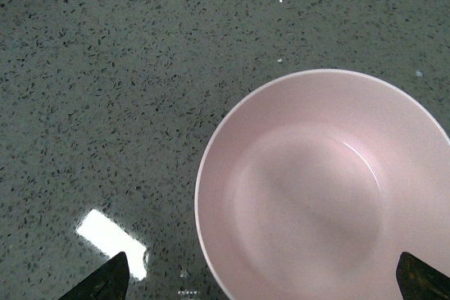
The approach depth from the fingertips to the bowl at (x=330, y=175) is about 8 centimeters.
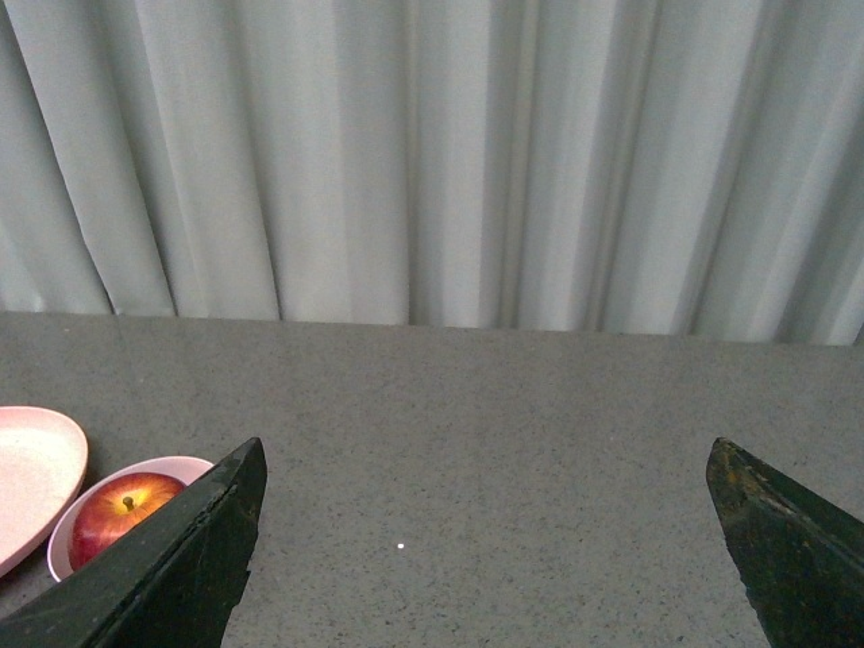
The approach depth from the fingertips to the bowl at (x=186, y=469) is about 24 centimeters.
